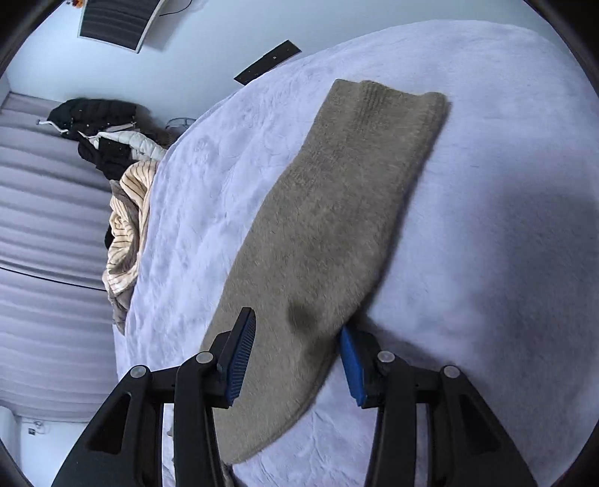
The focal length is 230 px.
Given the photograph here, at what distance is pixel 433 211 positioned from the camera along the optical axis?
0.324 ft

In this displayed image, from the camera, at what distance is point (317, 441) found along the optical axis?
0.122 metres

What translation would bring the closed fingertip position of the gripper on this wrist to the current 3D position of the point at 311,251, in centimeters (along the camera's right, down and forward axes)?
(0.9, -3.9, 0.6)

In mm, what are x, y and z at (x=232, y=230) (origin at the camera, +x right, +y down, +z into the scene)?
(-56, -23, 208)

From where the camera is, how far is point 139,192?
1.673 ft

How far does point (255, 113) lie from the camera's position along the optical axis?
0.677 feet

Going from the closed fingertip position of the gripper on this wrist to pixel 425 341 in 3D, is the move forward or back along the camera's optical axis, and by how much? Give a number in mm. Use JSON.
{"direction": "back", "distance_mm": 32}

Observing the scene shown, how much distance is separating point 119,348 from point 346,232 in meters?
1.312

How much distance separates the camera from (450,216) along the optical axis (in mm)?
92

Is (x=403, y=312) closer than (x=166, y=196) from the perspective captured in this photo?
Yes

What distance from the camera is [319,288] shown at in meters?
0.129

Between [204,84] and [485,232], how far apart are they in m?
1.700

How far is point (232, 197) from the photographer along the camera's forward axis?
21.4 centimetres

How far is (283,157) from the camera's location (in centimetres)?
17.3

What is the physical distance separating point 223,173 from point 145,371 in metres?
0.213

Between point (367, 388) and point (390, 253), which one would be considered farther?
point (390, 253)

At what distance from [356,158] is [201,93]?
1689mm

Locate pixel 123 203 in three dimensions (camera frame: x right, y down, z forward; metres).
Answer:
(-0.480, -0.147, 0.512)

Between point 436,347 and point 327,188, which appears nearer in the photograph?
point 436,347

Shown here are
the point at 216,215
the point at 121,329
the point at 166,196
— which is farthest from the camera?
the point at 121,329

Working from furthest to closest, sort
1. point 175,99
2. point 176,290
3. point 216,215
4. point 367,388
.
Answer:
point 175,99 → point 176,290 → point 216,215 → point 367,388

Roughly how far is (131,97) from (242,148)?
1.741 m

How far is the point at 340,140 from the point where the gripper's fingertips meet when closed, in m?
0.114

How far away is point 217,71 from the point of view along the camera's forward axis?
3.463 feet

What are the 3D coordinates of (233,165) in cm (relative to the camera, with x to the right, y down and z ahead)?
(-6.2, -9.3, 22.1)

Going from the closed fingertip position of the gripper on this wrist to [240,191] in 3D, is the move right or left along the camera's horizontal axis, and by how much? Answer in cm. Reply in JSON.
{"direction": "left", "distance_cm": 5.0}

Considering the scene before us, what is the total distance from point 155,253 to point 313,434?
383 millimetres
